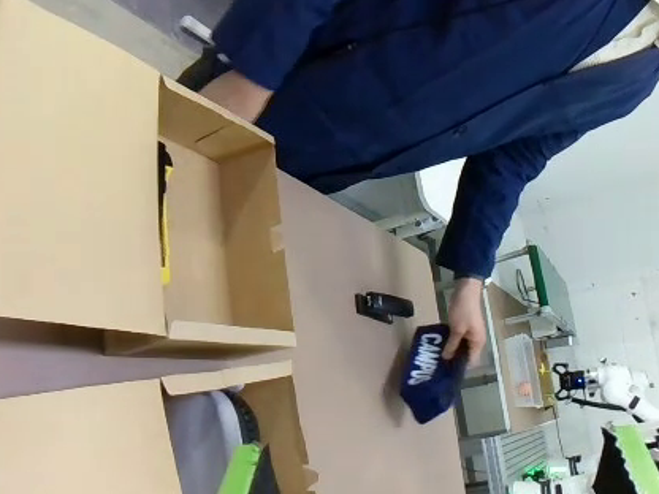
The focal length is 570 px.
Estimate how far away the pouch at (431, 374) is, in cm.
96.6
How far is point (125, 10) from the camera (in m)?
1.470
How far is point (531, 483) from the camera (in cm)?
207.7
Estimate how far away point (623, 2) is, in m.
0.618
